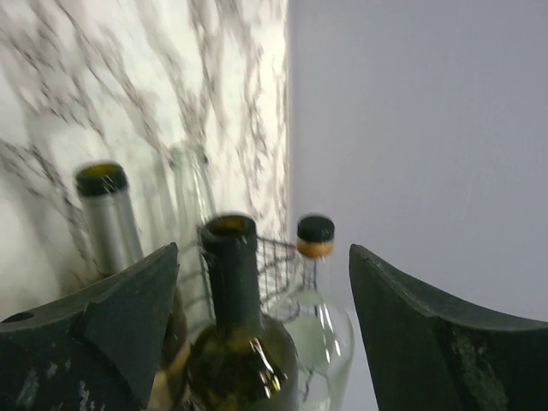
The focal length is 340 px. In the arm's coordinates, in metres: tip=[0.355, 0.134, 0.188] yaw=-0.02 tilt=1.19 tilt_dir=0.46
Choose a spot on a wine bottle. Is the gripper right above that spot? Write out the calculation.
Wine bottle: at (242, 363)
Where the gripper would land: (203, 238)
Gap right in the picture ≈ 0.006 m
Gap up in the picture ≈ -0.086 m
Picture right, in the arm's axes = (cos(yaw), sin(yaw)) = (cos(-0.02), sin(-0.02)) = (1.000, -0.020)
Picture up, in the arm's axes = (-sin(yaw), cos(yaw)) = (0.020, 1.000)
Move = gap right · picture right + gap up · picture up = 0.006 · (1.000, -0.020) + (-0.086) · (0.020, 1.000) = (0.004, -0.086) m
Goal = tip + move = (0.355, 0.134) + (0.004, -0.086) = (0.359, 0.048) m
Distance to move = √(0.004² + (-0.086)²) = 0.086 m
Lined up (within 0.02 m)? 0.086 ≥ 0.02, so no
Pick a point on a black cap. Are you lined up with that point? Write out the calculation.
Black cap: at (314, 229)
Where the gripper would land: (203, 238)
Gap right in the picture ≈ 0.097 m
Gap up in the picture ≈ -0.038 m (as if seen from straight overhead; perspective puts the point's pixel above the landing spot)
Picture right, in the arm's axes = (cos(yaw), sin(yaw)) = (cos(-0.02), sin(-0.02)) = (1.000, -0.020)
Picture up, in the arm's axes = (-sin(yaw), cos(yaw)) = (0.020, 1.000)
Move = gap right · picture right + gap up · picture up = 0.097 · (1.000, -0.020) + (-0.038) · (0.020, 1.000) = (0.096, -0.040) m
Goal = tip + move = (0.355, 0.134) + (0.096, -0.040) = (0.451, 0.094) m
Distance to move = √(0.096² + (-0.040)²) = 0.104 m
Lined up (within 0.02 m)? 0.104 ≥ 0.02, so no
